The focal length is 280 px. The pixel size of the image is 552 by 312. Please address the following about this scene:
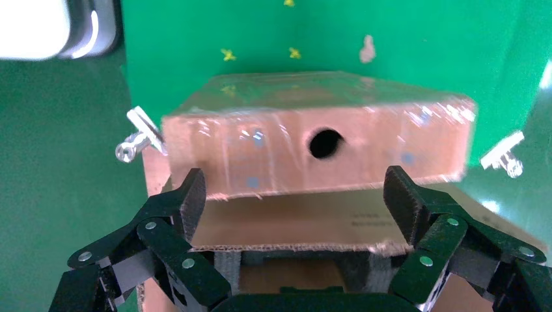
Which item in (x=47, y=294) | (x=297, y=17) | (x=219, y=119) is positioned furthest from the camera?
(x=47, y=294)

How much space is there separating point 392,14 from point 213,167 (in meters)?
0.325

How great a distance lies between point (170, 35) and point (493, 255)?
38.1cm

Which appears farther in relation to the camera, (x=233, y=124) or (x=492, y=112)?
(x=492, y=112)

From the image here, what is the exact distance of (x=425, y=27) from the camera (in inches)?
14.15

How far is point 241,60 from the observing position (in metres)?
0.367

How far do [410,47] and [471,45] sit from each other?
8.2 cm

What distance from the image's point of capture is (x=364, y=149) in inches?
6.39

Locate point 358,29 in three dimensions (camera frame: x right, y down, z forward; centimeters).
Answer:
(10.2, -16.5, 35.8)

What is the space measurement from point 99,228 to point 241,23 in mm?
391

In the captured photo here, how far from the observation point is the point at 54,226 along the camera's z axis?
1.502ft

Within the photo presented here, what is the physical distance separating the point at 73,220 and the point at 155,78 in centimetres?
27.8

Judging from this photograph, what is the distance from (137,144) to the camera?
1.314 ft

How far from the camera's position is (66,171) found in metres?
0.422

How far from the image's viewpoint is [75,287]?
7.6 cm

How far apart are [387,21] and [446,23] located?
76 millimetres

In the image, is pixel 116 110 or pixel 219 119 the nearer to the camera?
pixel 219 119

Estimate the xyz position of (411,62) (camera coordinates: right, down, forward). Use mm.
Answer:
(177, -129, 375)

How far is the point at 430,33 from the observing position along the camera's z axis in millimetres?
362

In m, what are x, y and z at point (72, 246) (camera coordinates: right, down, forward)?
(-0.346, 0.148, 0.474)

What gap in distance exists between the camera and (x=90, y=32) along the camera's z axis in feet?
1.147

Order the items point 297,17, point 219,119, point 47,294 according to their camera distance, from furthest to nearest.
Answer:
point 47,294 > point 297,17 > point 219,119
